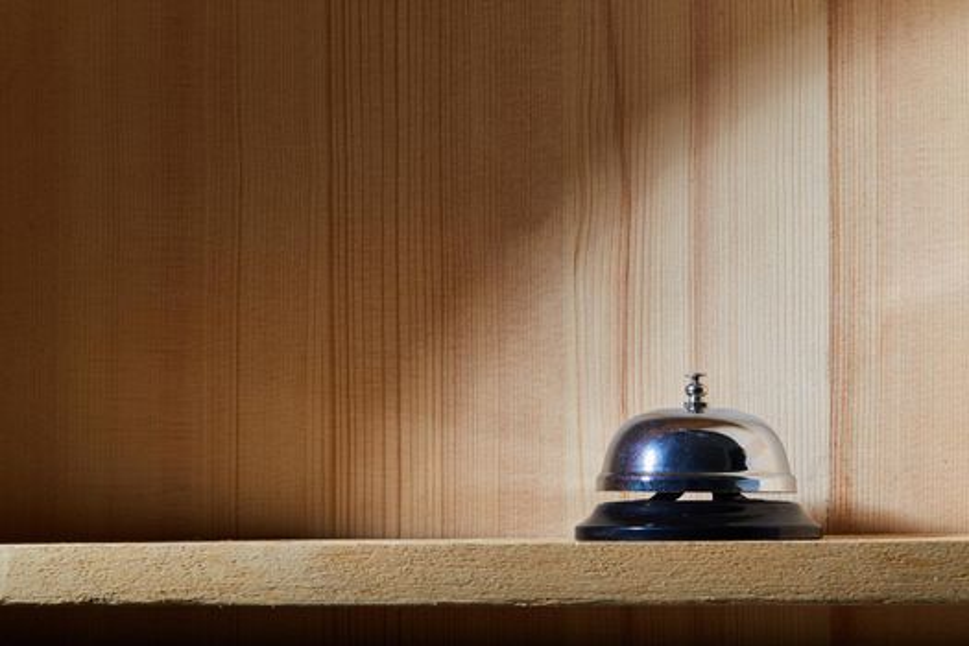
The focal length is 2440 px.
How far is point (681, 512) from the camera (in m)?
0.837
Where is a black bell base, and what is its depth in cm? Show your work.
Pixel: (698, 521)
Endpoints: (576, 526), (816, 523)
Span in pixels = √((816 - 576)² + (526 - 523)²) = 240 px
Real span ≈ 8.3 cm
Distance = focal length · real span / span in pixels = 2440 · 8.3 / 240 = 84.4 cm
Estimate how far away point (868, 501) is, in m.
0.920
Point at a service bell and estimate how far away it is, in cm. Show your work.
Pixel: (696, 467)
Endpoints: (598, 477), (794, 480)
Span in pixels = √((794 - 598)² + (480 - 477)²) = 196 px
Real span ≈ 6.8 cm
Distance = focal length · real span / span in pixels = 2440 · 6.8 / 196 = 84.7 cm
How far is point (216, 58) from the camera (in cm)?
95.3
